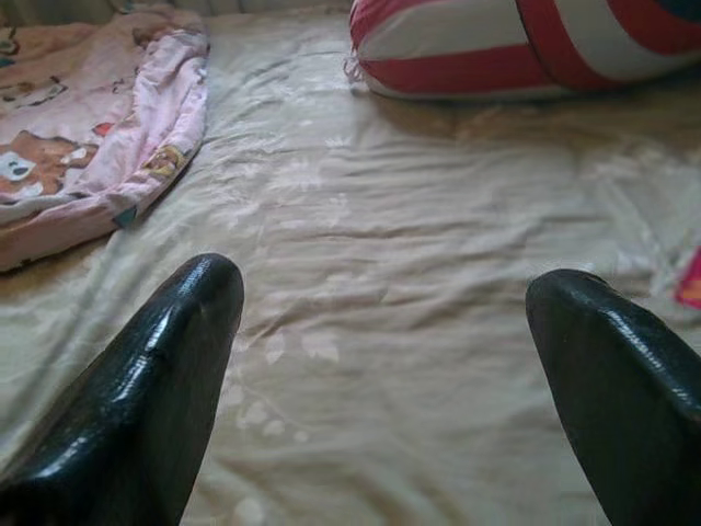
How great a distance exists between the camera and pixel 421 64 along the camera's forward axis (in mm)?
659

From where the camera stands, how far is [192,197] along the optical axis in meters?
0.59

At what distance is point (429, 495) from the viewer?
291 millimetres

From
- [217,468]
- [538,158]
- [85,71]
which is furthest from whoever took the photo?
[85,71]

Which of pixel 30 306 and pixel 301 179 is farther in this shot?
pixel 301 179

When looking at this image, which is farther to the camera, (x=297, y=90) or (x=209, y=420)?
(x=297, y=90)

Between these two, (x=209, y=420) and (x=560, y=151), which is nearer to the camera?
(x=209, y=420)

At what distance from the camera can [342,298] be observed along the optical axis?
43.0cm

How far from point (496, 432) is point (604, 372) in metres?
0.27

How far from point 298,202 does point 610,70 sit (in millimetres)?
492

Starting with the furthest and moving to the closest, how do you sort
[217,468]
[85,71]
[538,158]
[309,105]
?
[85,71], [309,105], [538,158], [217,468]

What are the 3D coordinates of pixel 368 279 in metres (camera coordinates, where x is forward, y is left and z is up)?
(0.446, -0.019, -0.016)

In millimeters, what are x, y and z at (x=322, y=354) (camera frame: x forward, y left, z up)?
(383, 24, -79)

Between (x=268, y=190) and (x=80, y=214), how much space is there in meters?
0.22

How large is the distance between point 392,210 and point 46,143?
1.916ft

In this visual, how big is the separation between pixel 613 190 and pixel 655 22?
260 mm

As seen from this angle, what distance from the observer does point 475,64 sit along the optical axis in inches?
25.21

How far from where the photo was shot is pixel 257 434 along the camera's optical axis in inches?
13.16

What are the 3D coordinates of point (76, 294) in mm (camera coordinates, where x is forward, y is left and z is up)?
(464, 290, -32)

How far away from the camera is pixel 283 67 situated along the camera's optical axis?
932mm

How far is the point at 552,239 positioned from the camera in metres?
0.47

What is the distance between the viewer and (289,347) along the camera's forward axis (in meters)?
0.39
